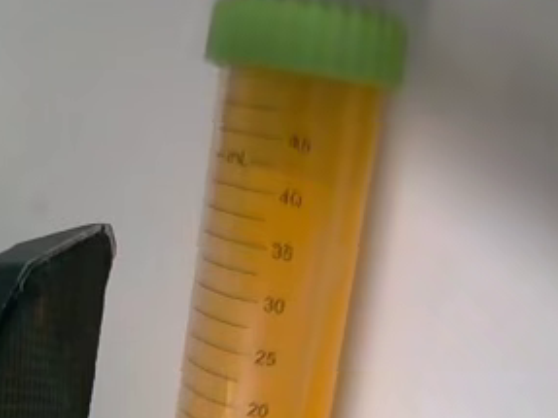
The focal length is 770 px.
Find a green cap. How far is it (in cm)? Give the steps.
Position in the image: (317, 35)
Opposite edges: (210, 22), (405, 48)
Apparent size = √((405 − 210)² + (48 − 22)²) = 197 px
Physical size ≈ 3.4 cm
Depth = focal length × physical size ÷ apparent size = 770 × 3.4 ÷ 197 = 13.3 cm
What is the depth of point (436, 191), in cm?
14.1
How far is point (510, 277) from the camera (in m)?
0.137
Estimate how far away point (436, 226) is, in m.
0.141
